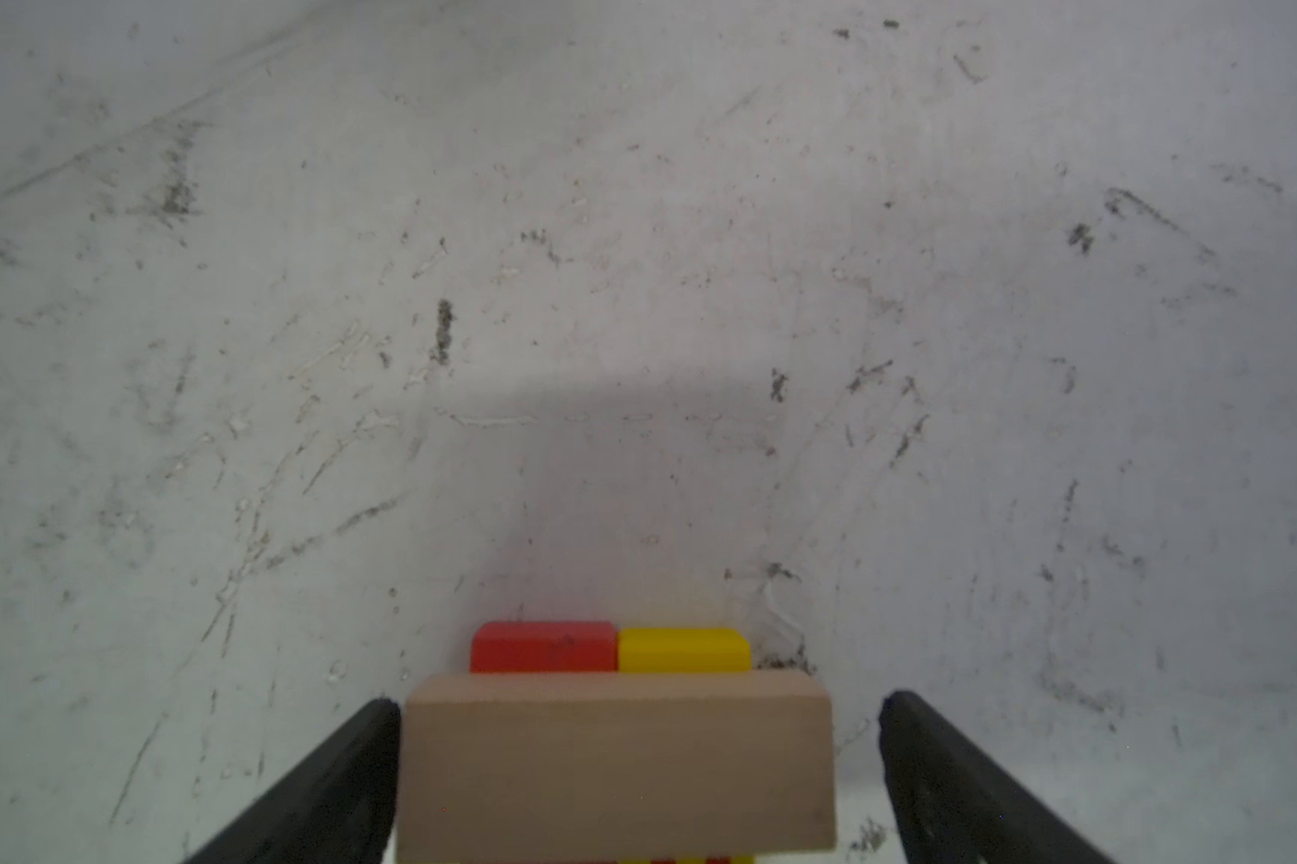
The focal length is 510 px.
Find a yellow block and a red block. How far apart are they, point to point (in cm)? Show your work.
Yellow block: at (684, 650), depth: about 10.5 cm
Red block: at (541, 647), depth: about 10.2 cm
Gap across the image: about 2.9 cm
Depth gap = 10.5 - 10.2 = 0.3 cm
Straight-line distance = sqrt(gap across the image^2 + depth gap^2) = sqrt(2.9^2 + 0.3^2) = 2.9 cm
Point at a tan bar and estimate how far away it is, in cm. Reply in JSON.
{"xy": [615, 767], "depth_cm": 8.7}
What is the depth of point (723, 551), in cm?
12.2
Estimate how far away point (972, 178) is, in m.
0.139
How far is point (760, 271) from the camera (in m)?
0.132
